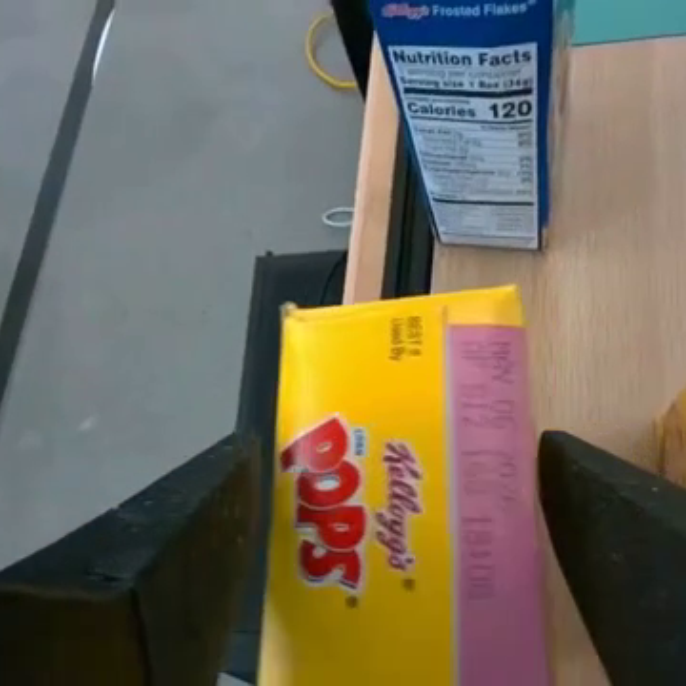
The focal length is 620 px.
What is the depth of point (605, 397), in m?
0.206
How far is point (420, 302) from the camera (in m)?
0.100
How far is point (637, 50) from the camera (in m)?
0.247
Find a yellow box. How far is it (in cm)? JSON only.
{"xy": [404, 553], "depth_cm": 8.7}
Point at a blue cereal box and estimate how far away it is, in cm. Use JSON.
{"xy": [477, 54], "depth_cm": 14.5}
